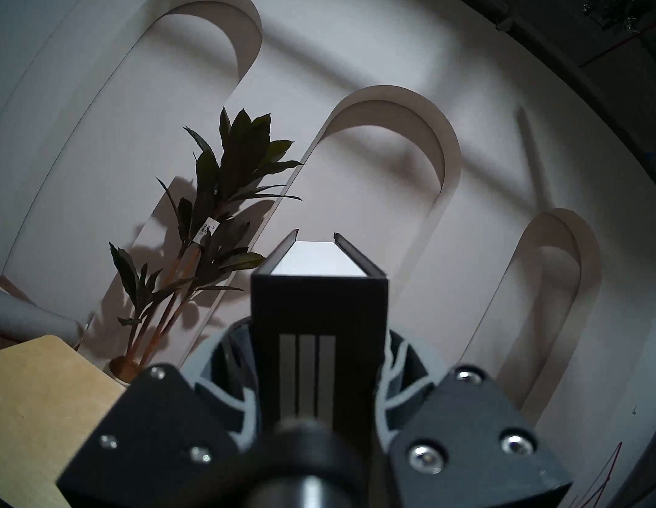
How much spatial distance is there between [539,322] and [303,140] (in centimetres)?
192.4

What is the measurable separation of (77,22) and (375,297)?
2306mm

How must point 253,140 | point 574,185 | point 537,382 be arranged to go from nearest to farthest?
point 253,140, point 574,185, point 537,382

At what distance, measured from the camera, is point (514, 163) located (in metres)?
1.642

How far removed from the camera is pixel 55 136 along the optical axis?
136.2cm

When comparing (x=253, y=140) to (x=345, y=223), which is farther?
(x=345, y=223)

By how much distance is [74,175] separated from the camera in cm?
148.2

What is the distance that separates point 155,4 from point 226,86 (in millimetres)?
692

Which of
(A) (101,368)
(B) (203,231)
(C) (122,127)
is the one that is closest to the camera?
(B) (203,231)

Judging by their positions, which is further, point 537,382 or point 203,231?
point 537,382

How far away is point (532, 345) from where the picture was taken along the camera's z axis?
1.896 m

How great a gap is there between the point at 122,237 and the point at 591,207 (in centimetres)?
289.4

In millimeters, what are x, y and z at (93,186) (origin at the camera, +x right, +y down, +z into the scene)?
(-1329, -369, 1500)

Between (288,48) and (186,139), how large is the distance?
750mm

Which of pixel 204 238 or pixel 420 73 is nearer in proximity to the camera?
pixel 204 238

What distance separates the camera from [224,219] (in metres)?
1.393

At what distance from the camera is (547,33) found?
9.464 feet

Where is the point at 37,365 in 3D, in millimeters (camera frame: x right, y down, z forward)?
(-449, 181, 374)

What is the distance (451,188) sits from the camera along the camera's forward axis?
5.390ft

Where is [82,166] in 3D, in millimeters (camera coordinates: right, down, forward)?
(-1414, -490, 1487)

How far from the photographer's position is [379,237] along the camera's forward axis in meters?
1.741

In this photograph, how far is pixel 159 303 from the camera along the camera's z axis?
1262 mm

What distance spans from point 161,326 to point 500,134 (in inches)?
81.56
